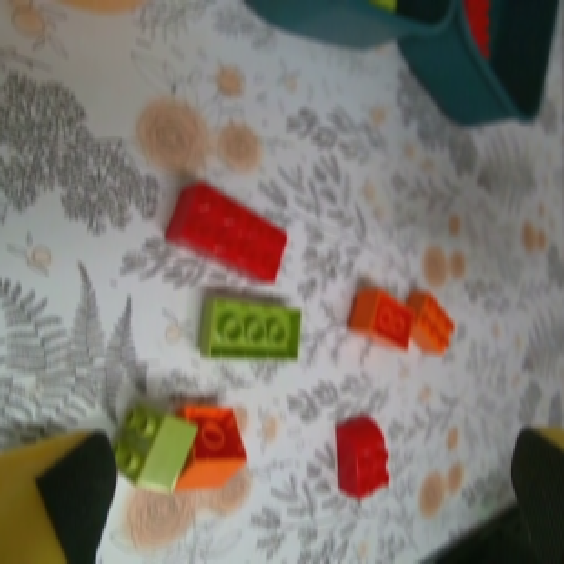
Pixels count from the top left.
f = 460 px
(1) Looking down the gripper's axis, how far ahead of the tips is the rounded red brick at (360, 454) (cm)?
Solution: Approximately 16.2 centimetres
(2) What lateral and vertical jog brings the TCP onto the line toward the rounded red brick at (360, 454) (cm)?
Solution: 3.7 centimetres to the right, then 17.3 centimetres down
